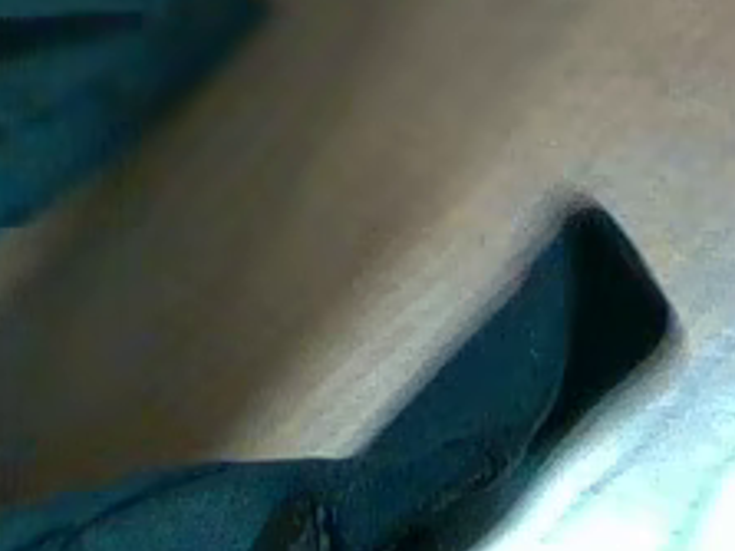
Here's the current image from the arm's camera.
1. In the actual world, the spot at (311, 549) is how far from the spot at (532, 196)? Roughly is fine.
approximately 0.19 meters
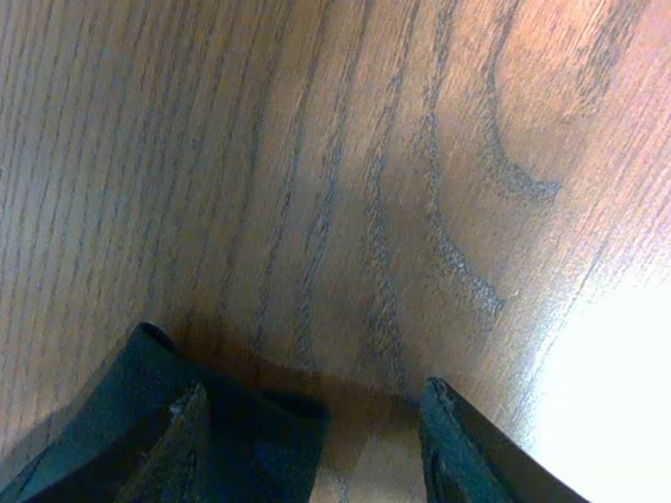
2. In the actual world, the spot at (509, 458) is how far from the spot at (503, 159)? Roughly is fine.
approximately 0.05 meters
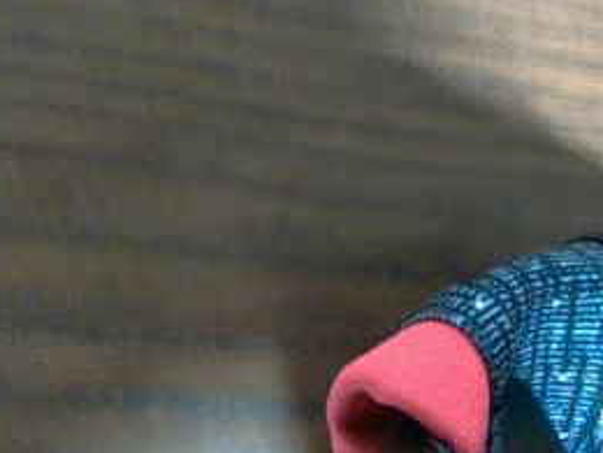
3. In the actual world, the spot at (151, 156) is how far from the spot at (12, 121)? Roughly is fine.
approximately 0.02 meters
